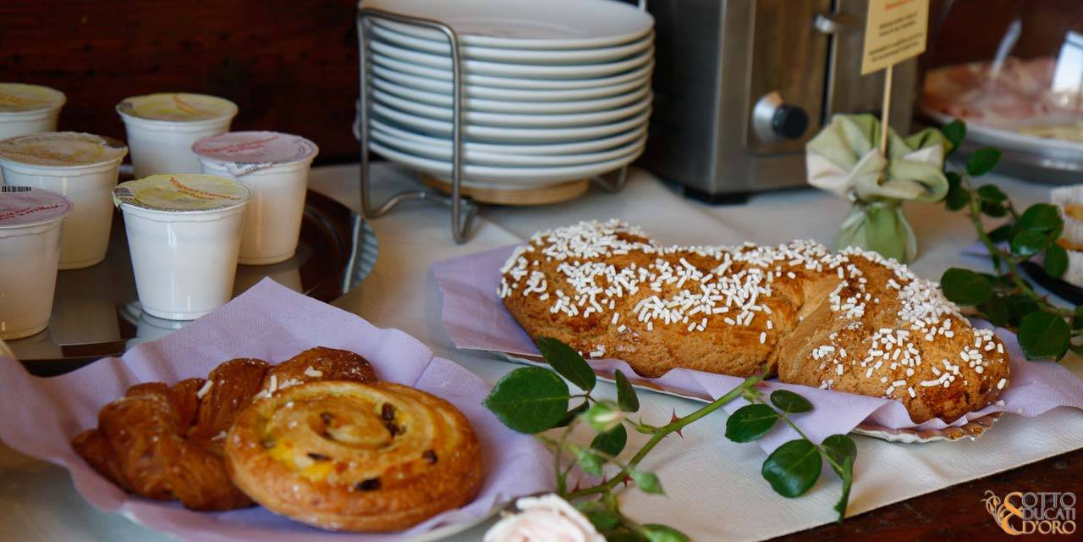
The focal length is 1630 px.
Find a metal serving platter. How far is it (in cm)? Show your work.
Location: (118, 308)
Edge pixels: (8, 344), (375, 236)
Apparent span = √((375 − 8)² + (344 − 236)²) = 383 px
Physical span ≈ 21.7 cm
Distance from the camera = focal length × physical span ÷ apparent span = 1630 × 21.7 ÷ 383 = 92.4 cm
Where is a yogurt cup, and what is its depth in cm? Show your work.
Location: (183, 240)
Edge pixels: (182, 174), (184, 318)
Apparent span = √((184 − 182)² + (318 − 174)²) = 144 px
Physical span ≈ 7.8 cm
Distance from the camera = focal length × physical span ÷ apparent span = 1630 × 7.8 ÷ 144 = 88.3 cm
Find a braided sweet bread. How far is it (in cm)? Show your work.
Location: (754, 317)
Edge pixels: (503, 269), (1005, 360)
Apparent span = √((1005 − 503)² + (360 − 269)²) = 510 px
Physical span ≈ 28.4 cm
Distance from the camera = focal length × physical span ÷ apparent span = 1630 × 28.4 ÷ 510 = 90.8 cm
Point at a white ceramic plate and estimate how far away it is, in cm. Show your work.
Location: (511, 146)
Edge pixels: (353, 134), (643, 135)
Apparent span = √((643 − 353)² + (135 − 134)²) = 290 px
Physical span ≈ 19.5 cm
Distance from the camera = focal length × physical span ÷ apparent span = 1630 × 19.5 ÷ 290 = 109.6 cm
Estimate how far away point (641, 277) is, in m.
0.922
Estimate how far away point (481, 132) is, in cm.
107.2
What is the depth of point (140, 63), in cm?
118.0
